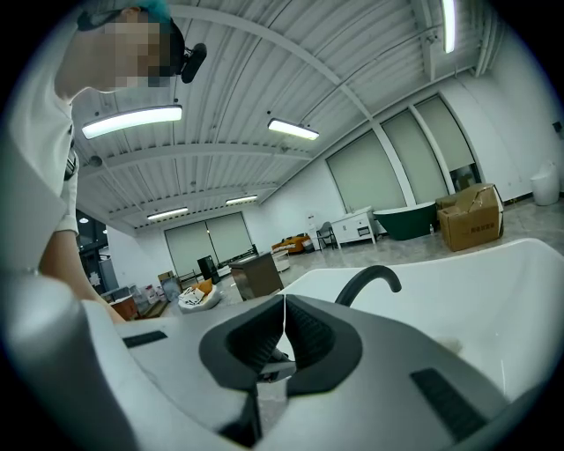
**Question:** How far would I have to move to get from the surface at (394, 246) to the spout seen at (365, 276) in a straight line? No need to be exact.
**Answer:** 2.7 m

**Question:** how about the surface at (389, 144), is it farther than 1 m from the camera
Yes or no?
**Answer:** yes

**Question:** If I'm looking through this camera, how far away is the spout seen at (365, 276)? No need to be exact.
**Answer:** 0.2 m

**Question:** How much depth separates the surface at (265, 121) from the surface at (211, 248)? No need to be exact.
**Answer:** 2.7 m

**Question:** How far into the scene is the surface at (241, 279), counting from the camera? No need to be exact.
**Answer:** 1.8 m

